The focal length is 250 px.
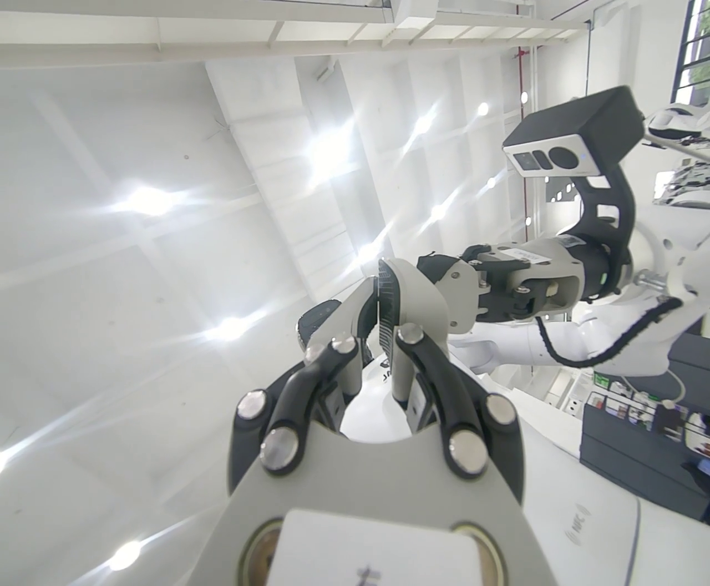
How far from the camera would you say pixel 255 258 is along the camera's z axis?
12.318 ft

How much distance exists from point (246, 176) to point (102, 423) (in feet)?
10.70

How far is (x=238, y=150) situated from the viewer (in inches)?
138.15

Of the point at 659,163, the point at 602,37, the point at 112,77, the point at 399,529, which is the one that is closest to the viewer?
the point at 399,529

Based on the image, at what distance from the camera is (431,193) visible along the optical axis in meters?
5.52

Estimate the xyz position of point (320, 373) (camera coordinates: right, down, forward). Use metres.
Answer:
(-0.017, 0.031, 0.077)

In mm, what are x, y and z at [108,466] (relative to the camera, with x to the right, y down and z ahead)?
(-2775, 1998, 2551)

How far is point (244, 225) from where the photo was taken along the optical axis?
11.942ft

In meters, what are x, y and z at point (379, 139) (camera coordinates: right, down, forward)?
(0.062, -2.607, 4.768)

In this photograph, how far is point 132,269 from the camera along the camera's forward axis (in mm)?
2798

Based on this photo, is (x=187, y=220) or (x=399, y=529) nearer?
(x=399, y=529)

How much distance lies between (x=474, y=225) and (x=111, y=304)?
664.4 centimetres

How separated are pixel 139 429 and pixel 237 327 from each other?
1.43 metres

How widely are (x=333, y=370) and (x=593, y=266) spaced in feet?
0.66

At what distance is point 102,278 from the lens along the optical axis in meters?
2.62

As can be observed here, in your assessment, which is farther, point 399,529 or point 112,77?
point 112,77

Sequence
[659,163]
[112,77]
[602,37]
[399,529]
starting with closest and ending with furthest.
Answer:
[399,529] < [112,77] < [659,163] < [602,37]

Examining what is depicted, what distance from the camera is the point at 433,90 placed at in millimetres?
5232

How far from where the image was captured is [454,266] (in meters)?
0.17

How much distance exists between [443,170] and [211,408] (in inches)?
234.79

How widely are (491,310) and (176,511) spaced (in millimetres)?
4594

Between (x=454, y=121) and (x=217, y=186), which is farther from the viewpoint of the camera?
(x=454, y=121)

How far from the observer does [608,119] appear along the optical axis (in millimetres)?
124
